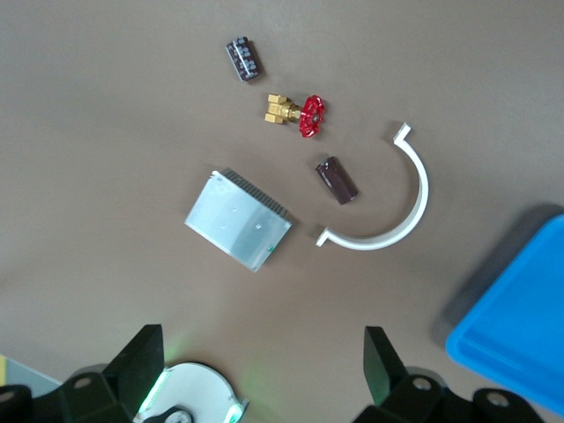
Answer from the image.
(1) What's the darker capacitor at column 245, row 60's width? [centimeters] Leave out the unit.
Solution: 3.0
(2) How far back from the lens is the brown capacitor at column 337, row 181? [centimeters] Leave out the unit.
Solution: 45.4
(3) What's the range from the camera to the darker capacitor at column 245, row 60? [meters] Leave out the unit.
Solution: 0.418
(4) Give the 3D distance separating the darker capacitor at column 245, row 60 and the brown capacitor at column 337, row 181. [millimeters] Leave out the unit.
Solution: 190
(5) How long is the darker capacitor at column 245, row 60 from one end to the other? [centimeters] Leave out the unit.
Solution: 5.0
